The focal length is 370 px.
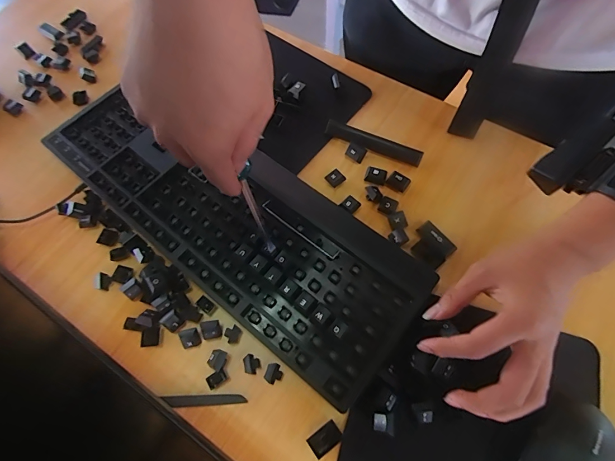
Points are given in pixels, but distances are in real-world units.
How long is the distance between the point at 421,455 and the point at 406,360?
2.81 inches

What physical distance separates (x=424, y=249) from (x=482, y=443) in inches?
6.69

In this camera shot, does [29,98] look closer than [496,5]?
No

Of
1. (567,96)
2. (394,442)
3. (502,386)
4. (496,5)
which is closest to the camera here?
(502,386)

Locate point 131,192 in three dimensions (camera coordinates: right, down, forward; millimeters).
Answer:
(-189, -41, 394)

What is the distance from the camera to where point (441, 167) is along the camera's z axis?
41.0 cm

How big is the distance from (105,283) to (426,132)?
1.266 feet

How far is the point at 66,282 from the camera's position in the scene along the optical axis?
0.375m

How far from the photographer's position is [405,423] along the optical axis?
0.993 ft

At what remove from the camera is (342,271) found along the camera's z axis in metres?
0.357

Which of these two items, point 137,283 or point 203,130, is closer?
point 203,130

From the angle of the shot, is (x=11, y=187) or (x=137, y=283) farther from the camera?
(x=11, y=187)

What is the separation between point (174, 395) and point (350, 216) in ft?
0.791

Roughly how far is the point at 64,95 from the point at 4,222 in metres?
0.184

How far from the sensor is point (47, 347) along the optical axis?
0.347m

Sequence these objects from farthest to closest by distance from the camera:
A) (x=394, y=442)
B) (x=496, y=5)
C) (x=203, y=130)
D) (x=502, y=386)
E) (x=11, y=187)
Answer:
(x=11, y=187) → (x=496, y=5) → (x=394, y=442) → (x=502, y=386) → (x=203, y=130)

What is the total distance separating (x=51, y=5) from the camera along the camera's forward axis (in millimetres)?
537

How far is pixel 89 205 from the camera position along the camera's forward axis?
0.402 m

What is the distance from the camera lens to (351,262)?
36.2 centimetres

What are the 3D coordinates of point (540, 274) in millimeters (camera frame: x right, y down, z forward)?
(174, 33, 273)

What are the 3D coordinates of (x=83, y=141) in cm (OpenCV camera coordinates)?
(-26.0, -10.3, 42.6)

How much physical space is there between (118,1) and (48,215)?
0.351 m

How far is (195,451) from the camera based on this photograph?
1.027ft
